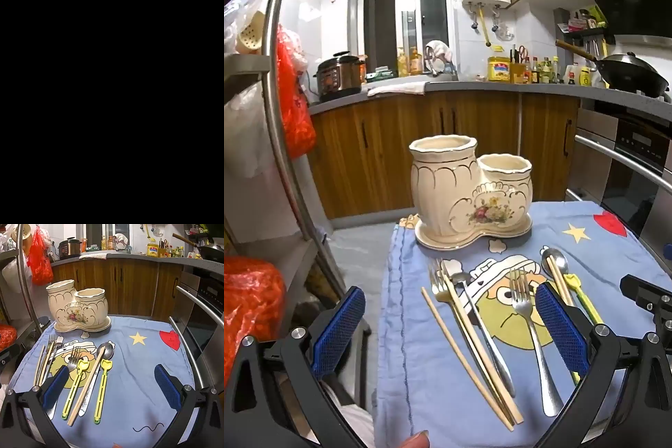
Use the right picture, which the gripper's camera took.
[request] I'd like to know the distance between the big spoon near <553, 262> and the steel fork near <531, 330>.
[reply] Approximately 4.3 inches.
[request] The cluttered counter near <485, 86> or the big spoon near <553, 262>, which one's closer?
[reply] The big spoon is nearer the lens.
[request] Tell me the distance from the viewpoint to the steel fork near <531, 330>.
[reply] The steel fork near <531, 330> sits about 7.7 inches away.
